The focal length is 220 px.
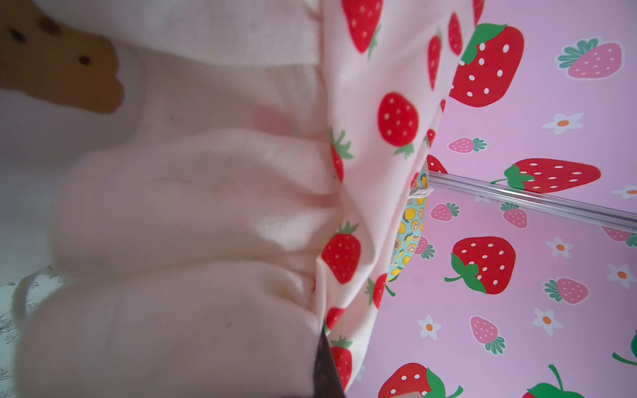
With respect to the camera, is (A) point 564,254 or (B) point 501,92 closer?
(B) point 501,92

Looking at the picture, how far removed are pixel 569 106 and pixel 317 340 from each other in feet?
2.358

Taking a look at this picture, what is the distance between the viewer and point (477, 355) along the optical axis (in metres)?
0.620

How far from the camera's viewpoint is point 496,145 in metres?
0.623

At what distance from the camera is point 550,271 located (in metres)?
0.649

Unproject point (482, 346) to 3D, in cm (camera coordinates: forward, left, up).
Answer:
(62.5, -48.2, -36.8)

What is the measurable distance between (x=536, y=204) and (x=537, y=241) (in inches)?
4.55

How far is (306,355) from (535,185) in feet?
3.049

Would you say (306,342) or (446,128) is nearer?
(306,342)

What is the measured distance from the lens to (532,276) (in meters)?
0.655

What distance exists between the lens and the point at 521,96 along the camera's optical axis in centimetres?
49.6

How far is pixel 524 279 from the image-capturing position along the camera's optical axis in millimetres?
657

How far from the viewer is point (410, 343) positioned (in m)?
0.668

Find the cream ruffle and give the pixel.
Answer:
(190, 206)

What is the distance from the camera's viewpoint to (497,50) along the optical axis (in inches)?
17.59

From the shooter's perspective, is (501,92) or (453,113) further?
(453,113)

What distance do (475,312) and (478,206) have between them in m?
0.325

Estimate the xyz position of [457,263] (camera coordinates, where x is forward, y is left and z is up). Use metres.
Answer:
(0.715, -0.470, -0.172)
